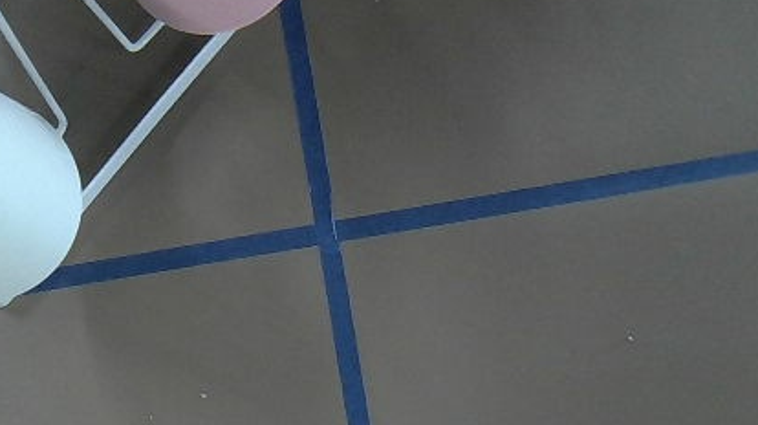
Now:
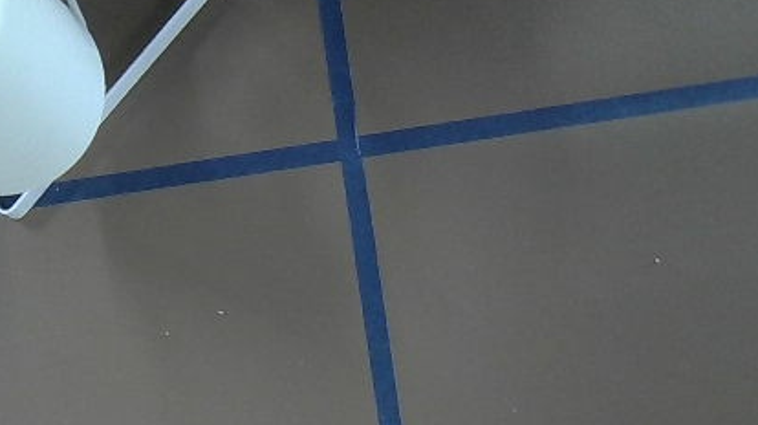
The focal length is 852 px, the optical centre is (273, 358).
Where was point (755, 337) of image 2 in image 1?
[727, 412]
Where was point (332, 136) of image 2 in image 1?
[309, 221]
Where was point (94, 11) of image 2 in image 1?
[74, 99]
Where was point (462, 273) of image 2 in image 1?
[439, 354]
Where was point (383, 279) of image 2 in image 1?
[362, 360]
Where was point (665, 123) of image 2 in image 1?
[635, 203]
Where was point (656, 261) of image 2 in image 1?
[629, 338]
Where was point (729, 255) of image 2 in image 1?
[700, 332]
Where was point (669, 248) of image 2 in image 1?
[641, 325]
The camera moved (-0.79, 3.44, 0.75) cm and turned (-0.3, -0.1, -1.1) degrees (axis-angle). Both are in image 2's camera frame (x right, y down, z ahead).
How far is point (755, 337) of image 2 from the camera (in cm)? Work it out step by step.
Same point in image 1: (727, 412)
Lens distortion: small
With the camera's turn undone = (727, 412) rotated by (0.3, 0.1, 1.1) degrees = (728, 416)
Disparity in y = 416 - 337 = 79 px
Pixels from centre = 416 - 358 = 58 px
Depth = (focal length × move down - pixels from centre × move ahead) / disparity = (852 × 3.44 - 58 × 0.75) / 79 = (2930.88 - 43.5) / 79 = 2887.38 / 79 = 36.5 cm
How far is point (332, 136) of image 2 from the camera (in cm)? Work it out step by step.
Same point in image 1: (309, 221)
Lens distortion: small
With the camera's turn undone = (309, 221) rotated by (0.3, 0.1, 1.1) degrees = (313, 217)
Disparity in y = 217 - 136 = 81 px
Pixels from centre = 217 - 358 = -141 px
Depth = (focal length × move down - pixels from centre × move ahead) / disparity = (852 × 3.44 - (-141) × 0.75) / 81 = (2930.88 - (-105.75)) / 81 = 3036.63 / 81 = 37.5 cm
